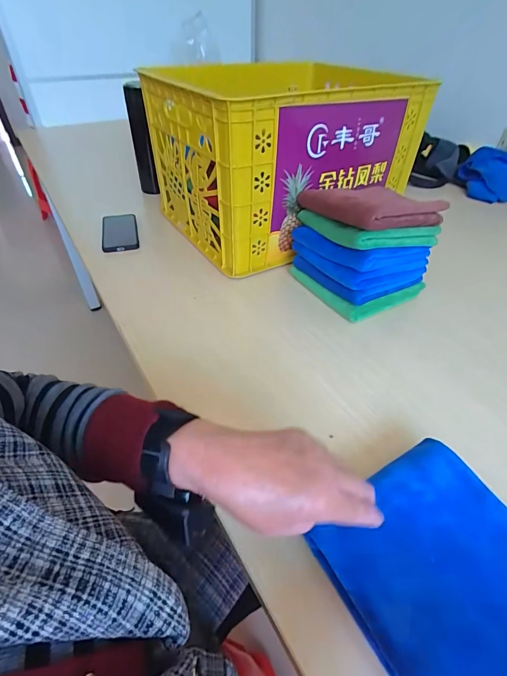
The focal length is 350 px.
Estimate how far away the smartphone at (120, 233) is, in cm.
78.6
